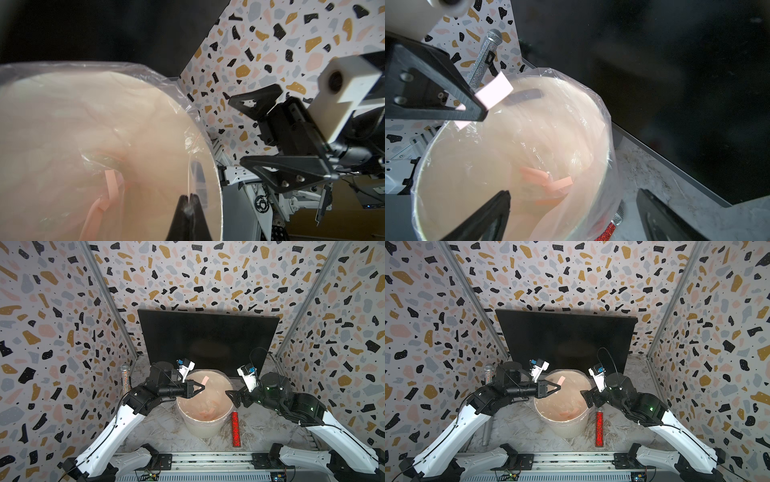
Along the viewing direction, how far away is the surface at 96,142? Reply in plain English.
Roughly 9.1 in from the viewpoint.
How far off is the surface at 275,164 from the surface at 230,62? Reply in plain English.
I'd say 23.4 in.
need distance the surface at 177,36 to the surface at 58,93
Reply in plain English.
Somewhere around 9.2 in.
Tell me the distance from the viewpoint to the surface at 330,32. Reply in plain English.
18.0 in.
Give me the range from the camera to the surface at 58,93. Reply in plain English.
About 4.2 in from the camera.
how far is it the surface at 330,32 to the surface at 202,60
Reply in plain English.
Roughly 19.1 in in a straight line.
The surface at 202,60 is less than 50 in from camera, true?
Yes.
what depth is the surface at 275,164 at
Reply in plain English.
5.9 in.
